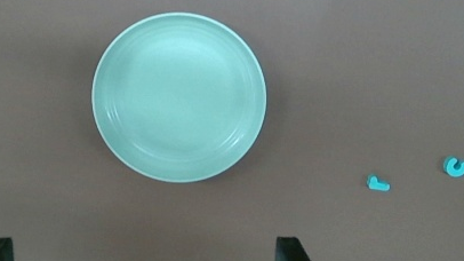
the green plate broader than 0.4 metres
Answer: no
